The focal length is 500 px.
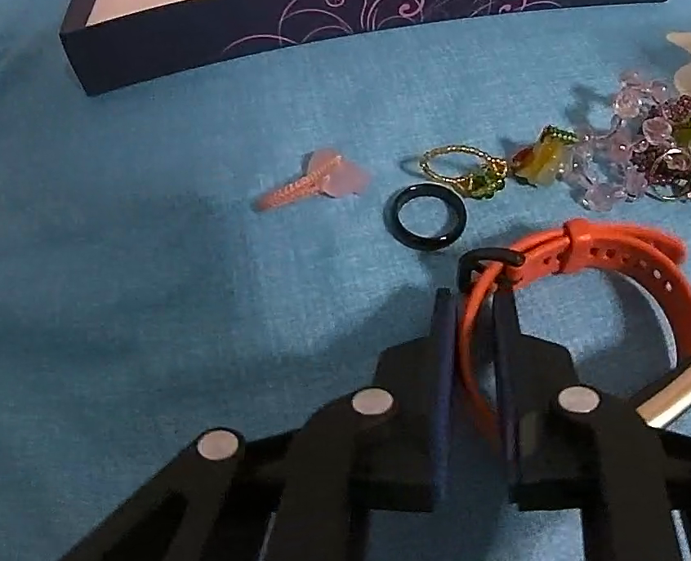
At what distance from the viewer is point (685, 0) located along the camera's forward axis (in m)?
0.198

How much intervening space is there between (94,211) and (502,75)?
159 mm

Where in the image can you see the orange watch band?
(598, 257)

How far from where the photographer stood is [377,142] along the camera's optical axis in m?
0.162

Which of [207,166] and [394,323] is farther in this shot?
[207,166]

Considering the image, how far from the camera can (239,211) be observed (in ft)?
0.501

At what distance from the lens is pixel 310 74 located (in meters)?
0.180

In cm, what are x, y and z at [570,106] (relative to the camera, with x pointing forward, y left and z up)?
(16.4, -8.2, 6.3)

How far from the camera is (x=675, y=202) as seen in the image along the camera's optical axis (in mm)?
141

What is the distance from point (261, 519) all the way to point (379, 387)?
0.109 ft

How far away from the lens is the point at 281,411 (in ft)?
0.406

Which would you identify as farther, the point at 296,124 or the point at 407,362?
the point at 296,124

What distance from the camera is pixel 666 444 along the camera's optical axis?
0.227 ft

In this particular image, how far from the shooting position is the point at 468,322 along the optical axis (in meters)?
0.119

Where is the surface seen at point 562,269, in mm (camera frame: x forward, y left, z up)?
(131, -60, 2)

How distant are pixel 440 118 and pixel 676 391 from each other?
118 millimetres

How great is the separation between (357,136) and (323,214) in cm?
3.3

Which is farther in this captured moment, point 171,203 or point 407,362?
point 171,203
